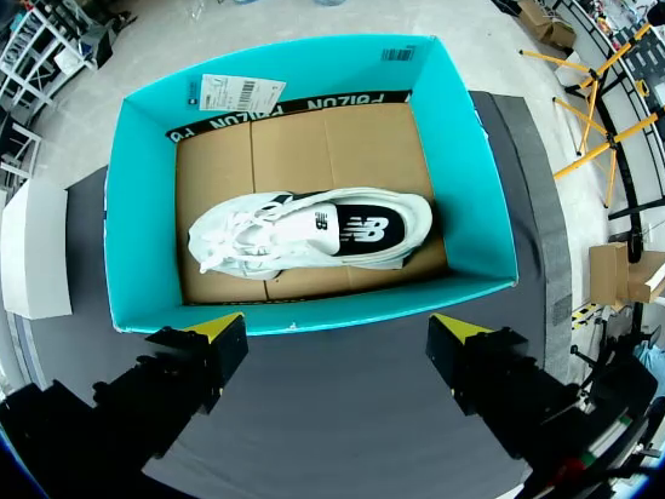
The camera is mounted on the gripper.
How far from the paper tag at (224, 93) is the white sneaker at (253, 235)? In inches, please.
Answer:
~8 inches
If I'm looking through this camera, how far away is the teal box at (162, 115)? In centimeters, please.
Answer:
Around 28 centimeters.
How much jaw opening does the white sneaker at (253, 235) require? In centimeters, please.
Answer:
Close to 7 centimeters.
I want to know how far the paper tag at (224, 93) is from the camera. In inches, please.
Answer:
About 11 inches from the camera.
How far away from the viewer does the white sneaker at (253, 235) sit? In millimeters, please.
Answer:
It's 257 millimeters away.
